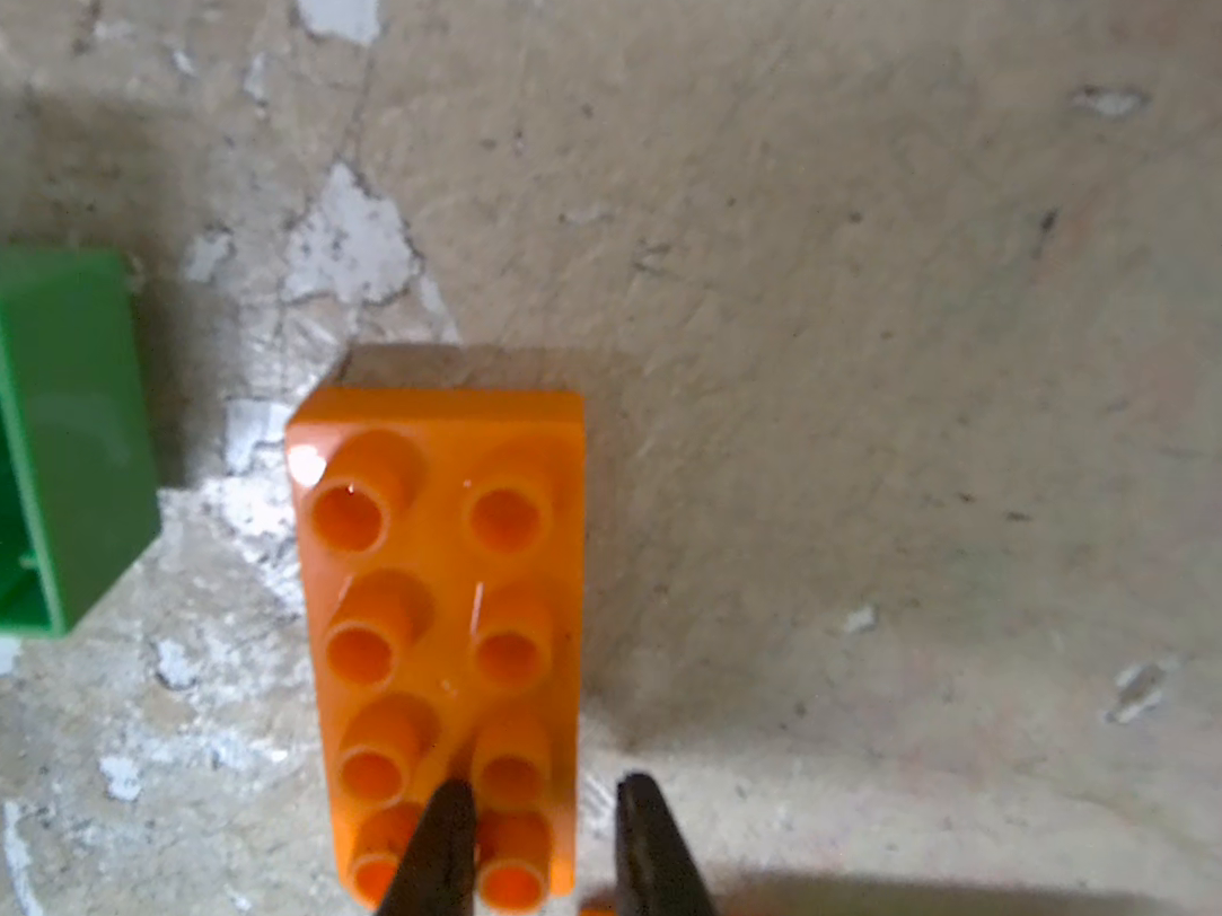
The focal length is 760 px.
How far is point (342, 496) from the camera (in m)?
0.08
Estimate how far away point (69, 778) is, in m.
0.11
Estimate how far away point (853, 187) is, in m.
0.08
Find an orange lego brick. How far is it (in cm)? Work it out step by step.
Pixel: (434, 478)
Endpoints: (310, 648), (578, 652)
Size in the image = √((578 − 310)² + (652 − 648)²) = 268 px
True size ≈ 3.0 cm
Depth = focal length × true size ÷ size in the image = 760 × 3.0 ÷ 268 = 8.5 cm
